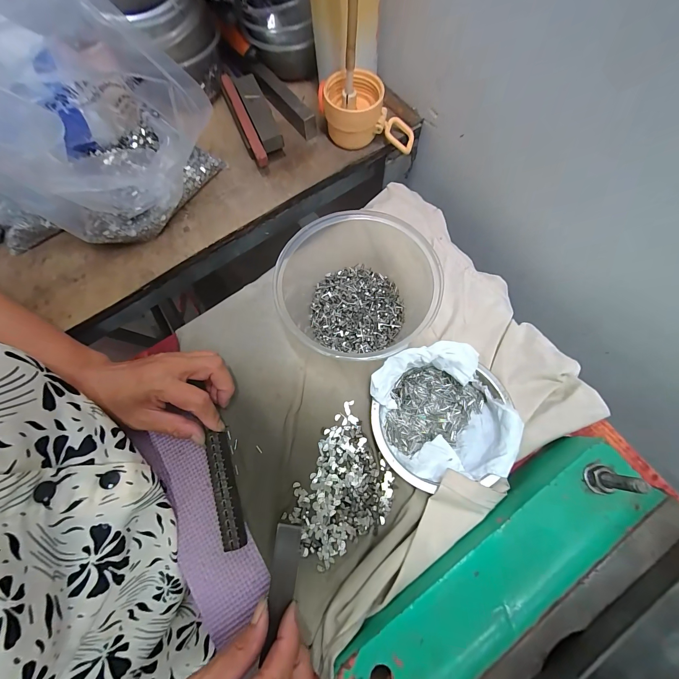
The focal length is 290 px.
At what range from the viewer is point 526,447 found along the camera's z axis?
0.262m

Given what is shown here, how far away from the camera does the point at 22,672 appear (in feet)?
0.485

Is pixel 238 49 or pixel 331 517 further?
pixel 238 49

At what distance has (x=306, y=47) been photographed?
1.109 feet

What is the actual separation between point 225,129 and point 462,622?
533 millimetres

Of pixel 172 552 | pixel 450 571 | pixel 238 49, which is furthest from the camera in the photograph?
pixel 238 49

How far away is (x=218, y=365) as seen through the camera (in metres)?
0.265

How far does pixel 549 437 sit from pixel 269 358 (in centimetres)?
27.2

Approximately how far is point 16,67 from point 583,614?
1.963ft

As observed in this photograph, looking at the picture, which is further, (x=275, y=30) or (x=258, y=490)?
(x=275, y=30)

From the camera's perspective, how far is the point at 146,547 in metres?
0.247

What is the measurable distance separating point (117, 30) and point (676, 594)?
636 mm

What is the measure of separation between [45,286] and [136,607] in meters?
0.325

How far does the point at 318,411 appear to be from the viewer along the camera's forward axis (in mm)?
285

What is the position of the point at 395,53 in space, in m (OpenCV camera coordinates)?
(0.050, -0.256, 0.261)

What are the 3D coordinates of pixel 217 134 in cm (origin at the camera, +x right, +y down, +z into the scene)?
(-15.3, -25.6, 36.3)

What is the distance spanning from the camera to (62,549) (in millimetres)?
187

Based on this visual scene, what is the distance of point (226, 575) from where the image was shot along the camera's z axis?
248 millimetres

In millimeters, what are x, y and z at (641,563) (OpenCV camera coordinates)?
(197, 146, 189)

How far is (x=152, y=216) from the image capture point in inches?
12.11

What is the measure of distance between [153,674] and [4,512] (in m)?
0.253

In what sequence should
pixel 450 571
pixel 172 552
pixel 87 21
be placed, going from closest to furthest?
1. pixel 450 571
2. pixel 172 552
3. pixel 87 21

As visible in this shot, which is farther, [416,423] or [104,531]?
[416,423]
